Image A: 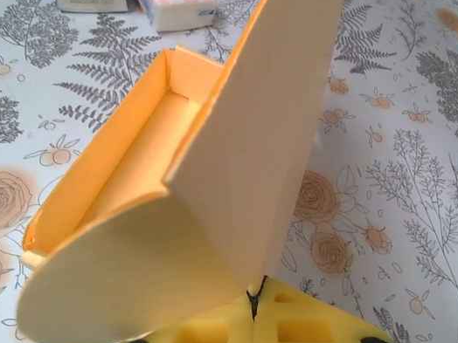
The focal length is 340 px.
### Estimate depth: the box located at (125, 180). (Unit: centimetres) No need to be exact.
Estimated at 20 centimeters.

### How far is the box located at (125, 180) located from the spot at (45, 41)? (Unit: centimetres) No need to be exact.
My estimate is 14 centimeters.

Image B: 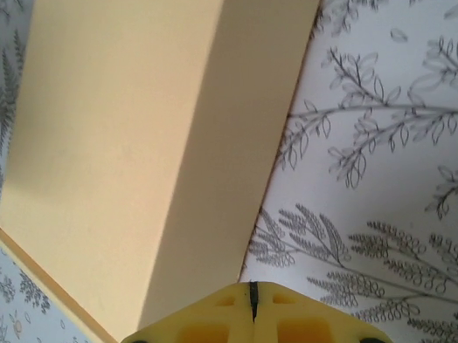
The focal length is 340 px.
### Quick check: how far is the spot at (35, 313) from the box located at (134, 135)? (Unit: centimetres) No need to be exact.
Somewhere around 18 centimeters.

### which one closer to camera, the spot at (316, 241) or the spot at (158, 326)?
I'd say the spot at (158, 326).

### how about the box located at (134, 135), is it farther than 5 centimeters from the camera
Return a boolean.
True

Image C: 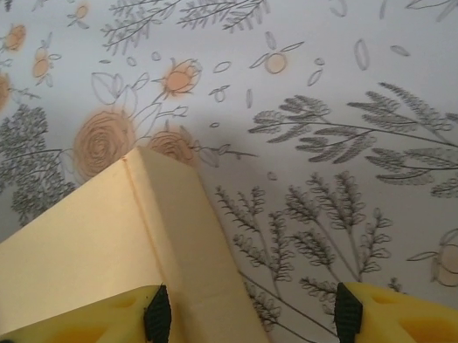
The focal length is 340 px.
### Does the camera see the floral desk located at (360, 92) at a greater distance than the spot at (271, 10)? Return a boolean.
False

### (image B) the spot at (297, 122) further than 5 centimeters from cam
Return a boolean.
True

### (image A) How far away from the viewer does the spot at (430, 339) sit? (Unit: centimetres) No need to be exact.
The depth is 20 centimeters.

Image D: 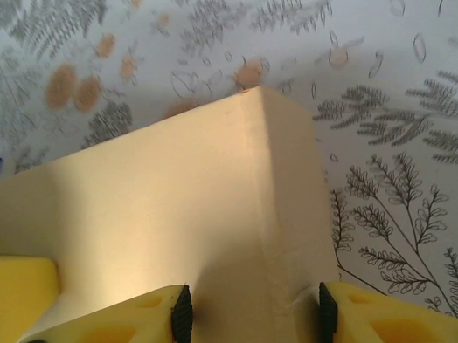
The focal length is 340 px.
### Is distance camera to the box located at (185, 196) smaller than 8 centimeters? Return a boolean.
False

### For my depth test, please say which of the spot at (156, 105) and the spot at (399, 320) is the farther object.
The spot at (156, 105) is more distant.

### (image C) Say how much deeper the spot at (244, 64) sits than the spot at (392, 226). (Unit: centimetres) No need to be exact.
About 4 centimeters.

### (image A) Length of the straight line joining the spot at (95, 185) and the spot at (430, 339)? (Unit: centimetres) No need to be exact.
Just about 22 centimeters.

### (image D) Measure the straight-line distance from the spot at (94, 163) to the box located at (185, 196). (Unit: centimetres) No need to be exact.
Around 4 centimeters, point to point.

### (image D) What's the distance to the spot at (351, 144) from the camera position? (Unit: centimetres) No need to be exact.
Roughly 15 centimeters.

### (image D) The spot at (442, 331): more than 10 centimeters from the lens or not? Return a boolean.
False

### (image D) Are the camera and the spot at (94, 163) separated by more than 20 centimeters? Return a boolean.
False

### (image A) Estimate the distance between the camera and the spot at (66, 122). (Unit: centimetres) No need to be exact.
It's roughly 23 centimeters from the lens.

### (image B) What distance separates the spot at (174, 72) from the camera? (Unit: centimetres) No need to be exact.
I'd estimate 10 centimeters.

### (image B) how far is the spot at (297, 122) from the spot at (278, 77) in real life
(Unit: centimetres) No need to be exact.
2 centimeters or so.

